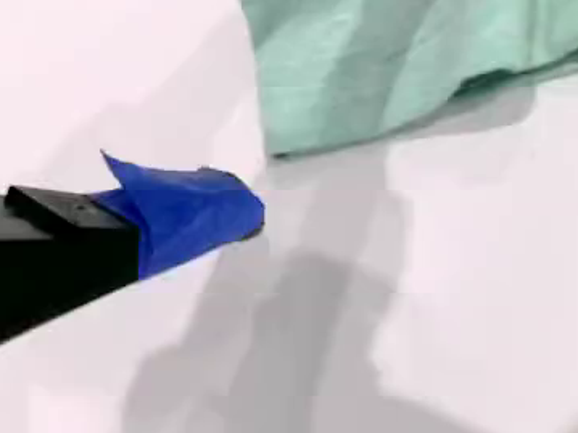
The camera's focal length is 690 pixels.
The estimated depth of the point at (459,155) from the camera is 11.0 centimeters.
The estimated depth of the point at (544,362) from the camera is 9.8 centimeters.
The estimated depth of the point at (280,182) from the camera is 13.3 centimeters.
